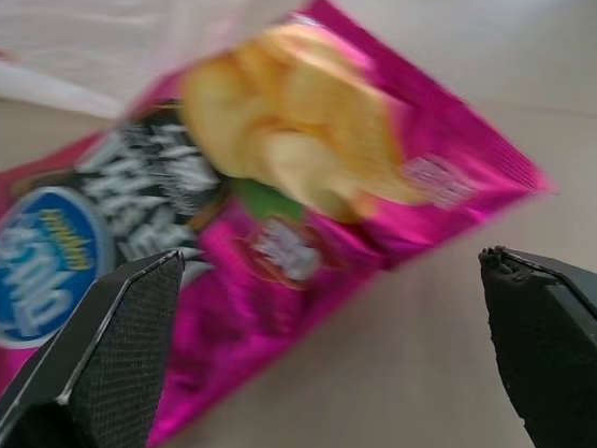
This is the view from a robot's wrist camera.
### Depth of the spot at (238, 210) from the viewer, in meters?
~0.126 m.

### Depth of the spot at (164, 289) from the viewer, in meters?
~0.088 m.

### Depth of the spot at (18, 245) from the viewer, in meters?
~0.139 m.

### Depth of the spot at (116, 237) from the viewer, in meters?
~0.130 m.

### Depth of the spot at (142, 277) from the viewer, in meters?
~0.077 m.

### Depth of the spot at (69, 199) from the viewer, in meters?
~0.140 m.

